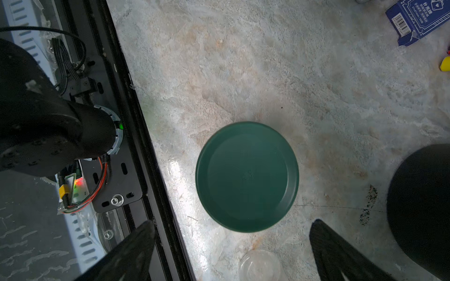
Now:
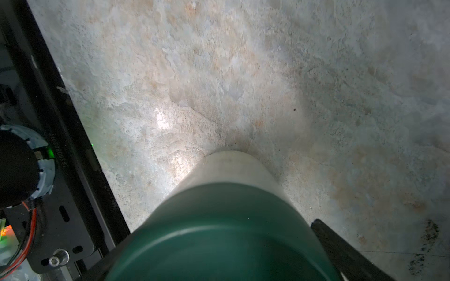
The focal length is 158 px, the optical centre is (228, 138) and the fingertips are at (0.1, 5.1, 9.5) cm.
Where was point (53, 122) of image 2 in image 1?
[123, 107]
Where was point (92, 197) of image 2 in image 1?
[142, 160]
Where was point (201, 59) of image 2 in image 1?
[224, 73]
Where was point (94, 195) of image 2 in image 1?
[143, 158]
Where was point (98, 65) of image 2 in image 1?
[157, 73]
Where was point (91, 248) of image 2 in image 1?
[140, 194]
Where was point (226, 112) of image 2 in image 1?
[238, 106]
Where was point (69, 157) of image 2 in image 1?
[130, 131]
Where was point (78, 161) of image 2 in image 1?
[135, 134]
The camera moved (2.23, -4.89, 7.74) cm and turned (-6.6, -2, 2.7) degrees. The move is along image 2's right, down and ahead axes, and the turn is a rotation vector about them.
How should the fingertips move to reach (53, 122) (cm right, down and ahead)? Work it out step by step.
Match in image 1: (123, 107)
Lens distortion: small
Corrected for the turn = (123, 107) rotated by (6.6, 2, -2.7) degrees = (126, 93)
Disparity in x = 126 - 53 = 73 px
Pixels from centre = 126 - 228 = -102 px
Depth = (focal length * move right - pixels from centre * move ahead) / disparity = (158 * 2.23 - (-102) * 7.74) / 73 = (352.34 - (-789.48)) / 73 = 1141.82 / 73 = 15.6 cm
Right of the camera = (x - centre x) * depth / focal length = (53 - 228) * 15.6 / 158 = -17.3 cm
Down from the camera = (y - centre y) * depth / focal length = (122 - 138) * 15.6 / 158 = -1.6 cm
Offset = (right, down, depth) - fingertips = (-17.3, -1.6, 15.6) - (0.1, 5.1, 9.5) = (-17.4, -6.7, 6.1) cm
Would the fingertips close on that exact spot? no
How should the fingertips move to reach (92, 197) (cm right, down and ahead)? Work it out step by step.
Match in image 1: (142, 160)
Lens distortion: small
Corrected for the turn = (142, 160) rotated by (6.6, 2, -2.7) degrees = (151, 145)
Disparity in x = 151 - 92 = 59 px
Pixels from centre = 151 - 228 = -77 px
Depth = (focal length * move right - pixels from centre * move ahead) / disparity = (158 * 2.23 - (-77) * 7.74) / 59 = (352.34 - (-595.98)) / 59 = 948.32 / 59 = 16.1 cm
Right of the camera ~ -13.9 cm
Down from the camera ~ 5.6 cm
Offset = (right, down, depth) - fingertips = (-13.9, 5.6, 16.1) - (0.1, 5.1, 9.5) = (-14.0, 0.5, 6.6) cm
Would the fingertips close on that exact spot? no
